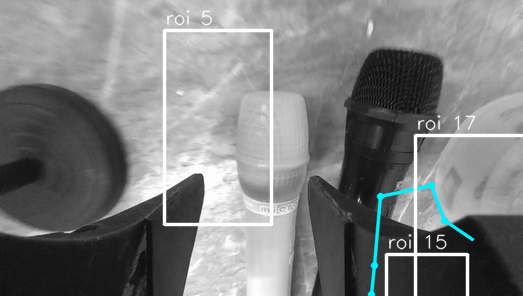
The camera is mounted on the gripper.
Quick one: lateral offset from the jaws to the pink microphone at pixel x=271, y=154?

right by 0.9 cm

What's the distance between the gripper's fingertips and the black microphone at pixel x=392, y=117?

7.8 cm

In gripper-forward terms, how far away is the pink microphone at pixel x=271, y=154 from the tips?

0.7 cm

